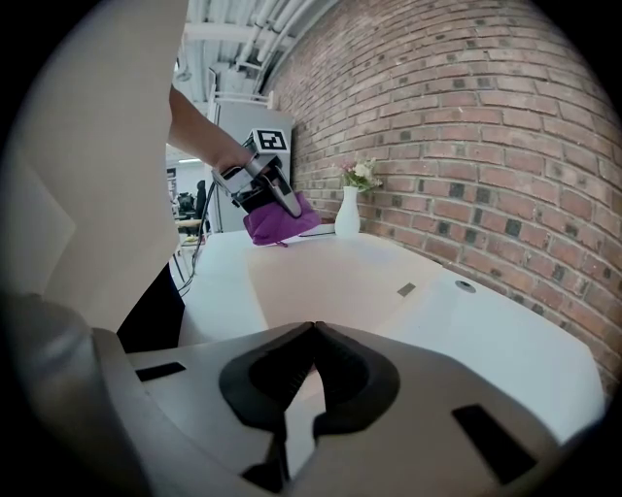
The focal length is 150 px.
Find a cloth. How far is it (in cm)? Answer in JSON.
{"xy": [268, 225], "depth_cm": 29.4}
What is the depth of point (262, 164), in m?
0.241
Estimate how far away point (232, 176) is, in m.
0.238
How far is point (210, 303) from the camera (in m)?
0.228
